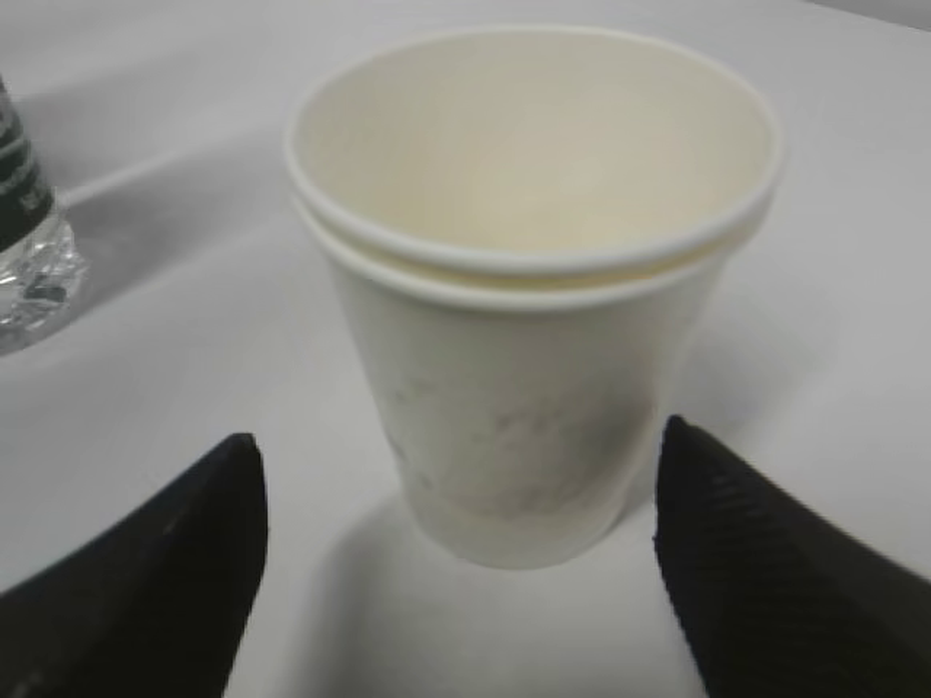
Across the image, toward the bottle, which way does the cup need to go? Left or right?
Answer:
left
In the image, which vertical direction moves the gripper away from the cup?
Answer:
down
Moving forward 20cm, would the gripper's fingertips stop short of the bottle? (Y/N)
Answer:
N
